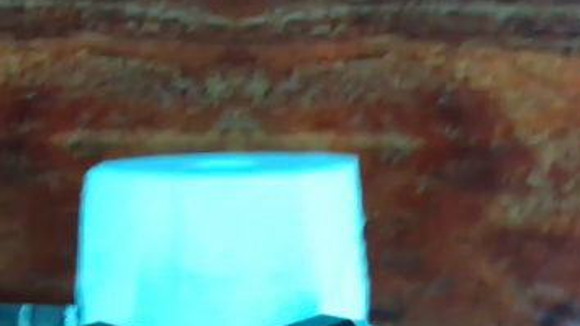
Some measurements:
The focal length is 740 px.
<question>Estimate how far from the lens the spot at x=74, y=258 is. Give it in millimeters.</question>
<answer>377 mm or so.</answer>
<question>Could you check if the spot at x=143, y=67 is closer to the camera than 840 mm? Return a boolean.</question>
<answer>true</answer>
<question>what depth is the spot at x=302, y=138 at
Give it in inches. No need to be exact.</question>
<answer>About 15 in from the camera.</answer>
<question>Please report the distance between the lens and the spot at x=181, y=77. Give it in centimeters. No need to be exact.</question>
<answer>Looks like 37 cm.</answer>
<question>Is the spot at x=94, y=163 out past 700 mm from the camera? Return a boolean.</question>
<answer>false</answer>
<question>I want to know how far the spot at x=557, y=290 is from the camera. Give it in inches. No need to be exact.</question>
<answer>16 in.</answer>
